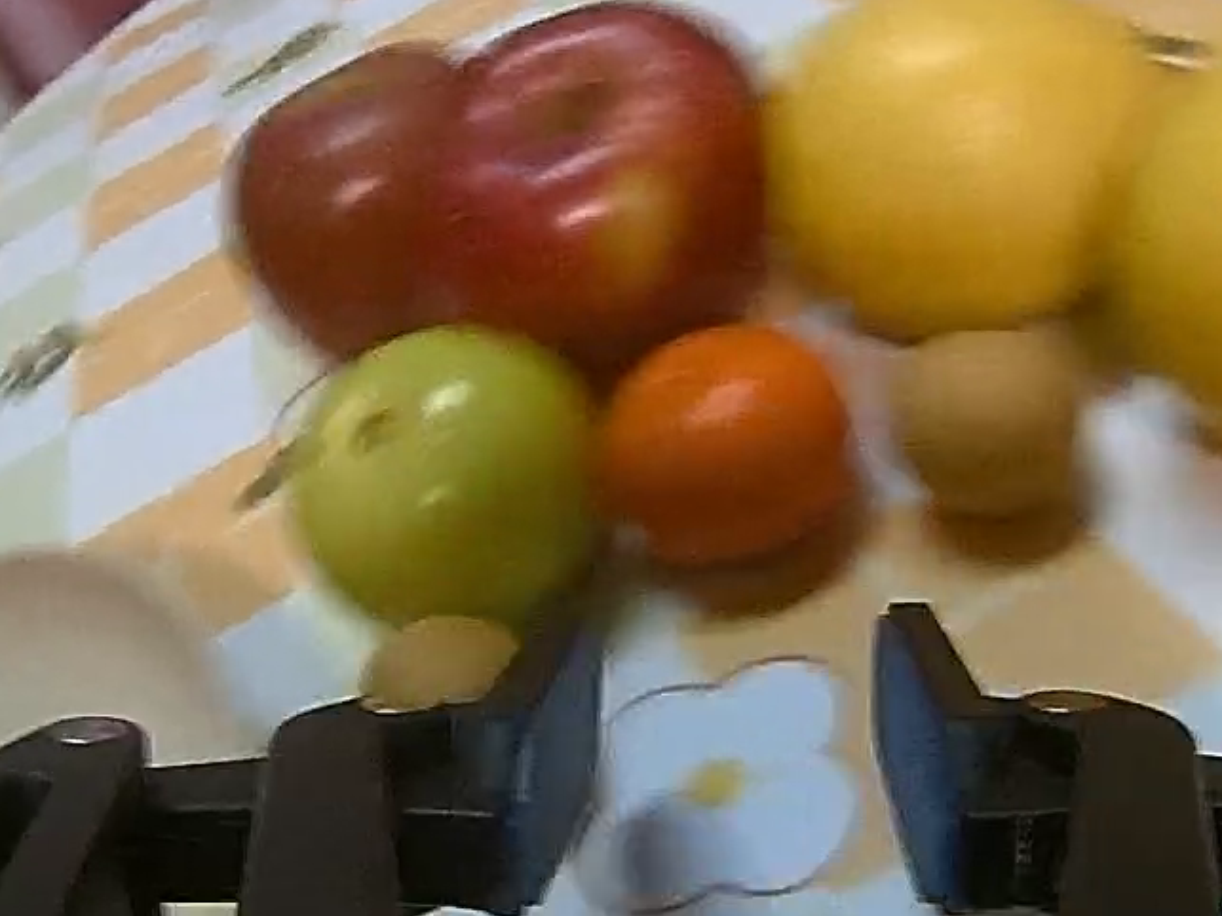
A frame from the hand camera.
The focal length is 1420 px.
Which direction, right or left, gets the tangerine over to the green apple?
left

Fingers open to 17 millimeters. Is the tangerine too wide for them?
yep

